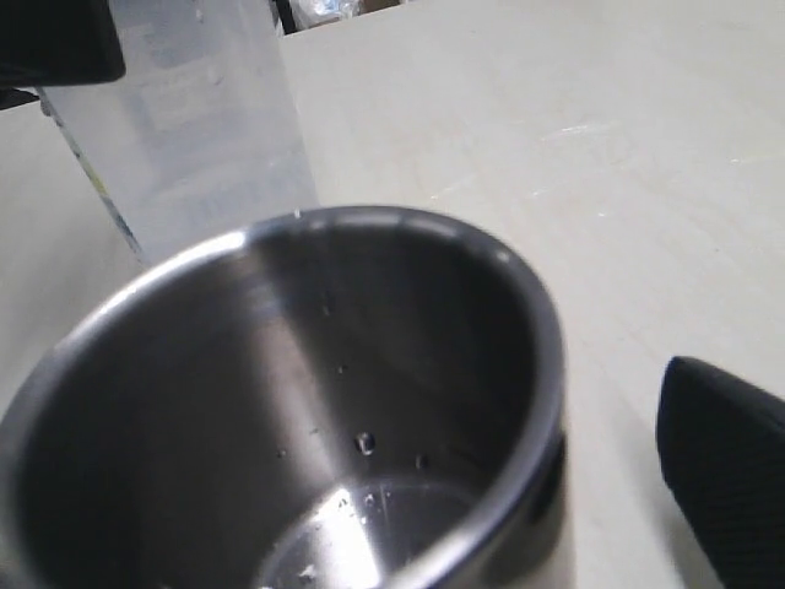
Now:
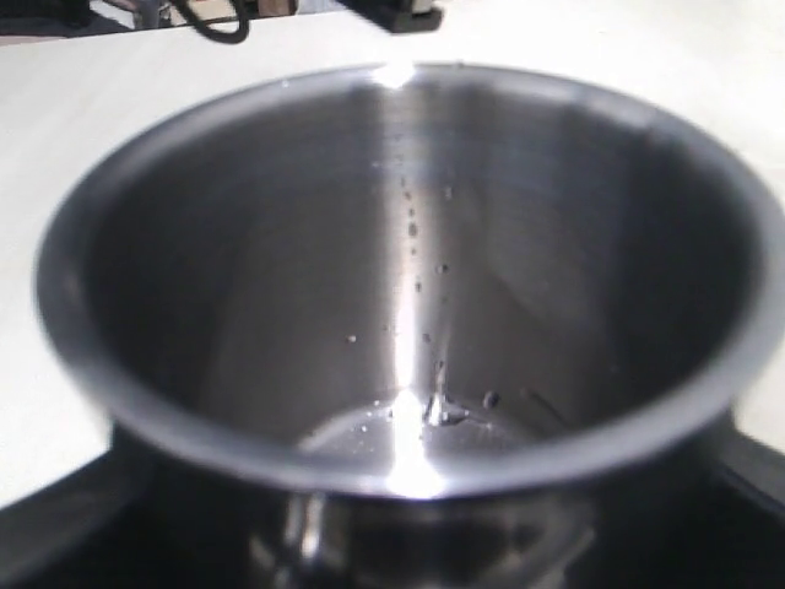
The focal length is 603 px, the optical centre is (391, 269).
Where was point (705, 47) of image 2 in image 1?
[564, 27]
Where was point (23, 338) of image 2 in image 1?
out of view
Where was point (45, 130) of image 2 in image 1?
out of view
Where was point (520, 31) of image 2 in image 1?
[399, 40]
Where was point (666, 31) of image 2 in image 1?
[530, 19]
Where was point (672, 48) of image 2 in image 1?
[535, 34]
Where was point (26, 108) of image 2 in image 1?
out of view
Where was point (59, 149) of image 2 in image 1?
out of view
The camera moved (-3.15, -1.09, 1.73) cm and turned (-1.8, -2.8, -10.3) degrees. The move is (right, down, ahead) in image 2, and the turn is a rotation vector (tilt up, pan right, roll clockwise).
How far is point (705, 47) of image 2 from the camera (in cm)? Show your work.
In image 1: (564, 27)
Lens distortion: small
With the camera's turn undone = (564, 27) rotated by (1.8, 2.8, 10.3) degrees = (642, 39)
Shift in x = 642 - 705 = -63 px
Pixels from centre = 642 - 391 = 251 px
Depth = (focal length * move right - pixels from centre * move ahead) / shift = (603 * (-3.15) - 251 * 1.73) / (-63) = (-1899.45 - 434.23) / (-63) = -2333.68 / (-63) = 37.0 cm
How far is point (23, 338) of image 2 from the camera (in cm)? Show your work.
In image 1: out of view, so can't triangulate
Depth: about 20.9 cm
